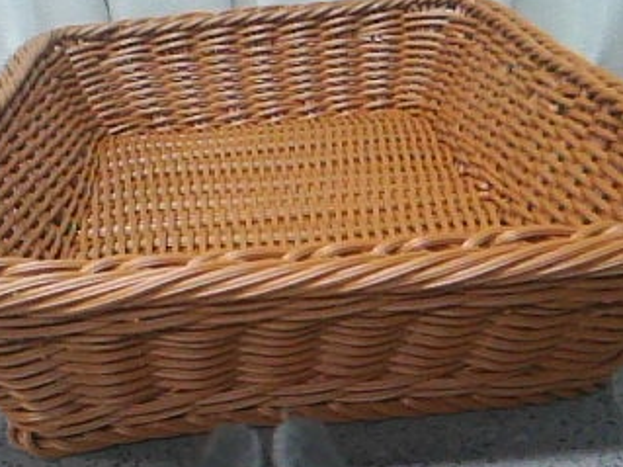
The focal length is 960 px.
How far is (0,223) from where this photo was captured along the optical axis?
0.330m

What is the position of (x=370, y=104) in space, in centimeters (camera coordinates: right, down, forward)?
(3.2, -7.0, 52.7)

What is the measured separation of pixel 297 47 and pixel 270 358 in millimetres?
303

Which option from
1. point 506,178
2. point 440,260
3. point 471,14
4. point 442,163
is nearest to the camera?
point 440,260

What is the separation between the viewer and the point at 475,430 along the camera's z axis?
10.68 inches

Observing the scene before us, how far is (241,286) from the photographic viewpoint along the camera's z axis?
21.7cm

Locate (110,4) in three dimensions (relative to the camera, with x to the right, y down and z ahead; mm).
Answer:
(-132, -149, 629)

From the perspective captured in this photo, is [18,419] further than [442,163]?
No

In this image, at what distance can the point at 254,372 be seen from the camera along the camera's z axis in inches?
10.02

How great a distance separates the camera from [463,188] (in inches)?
16.15

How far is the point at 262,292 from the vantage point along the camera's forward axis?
218 millimetres

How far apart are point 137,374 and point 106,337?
0.021 meters

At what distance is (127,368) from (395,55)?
32.5 cm

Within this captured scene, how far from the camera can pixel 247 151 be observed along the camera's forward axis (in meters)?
0.474

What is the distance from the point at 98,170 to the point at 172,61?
89 millimetres

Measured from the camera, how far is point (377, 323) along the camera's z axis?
240 millimetres

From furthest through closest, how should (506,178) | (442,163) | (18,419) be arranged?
(442,163) → (506,178) → (18,419)

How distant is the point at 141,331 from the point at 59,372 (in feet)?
0.100

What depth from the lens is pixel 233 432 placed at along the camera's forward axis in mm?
106

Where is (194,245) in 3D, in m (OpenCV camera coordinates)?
(-0.046, 0.005, 0.372)

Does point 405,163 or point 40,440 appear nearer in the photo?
point 40,440

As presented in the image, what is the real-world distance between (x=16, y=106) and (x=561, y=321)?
0.830 feet
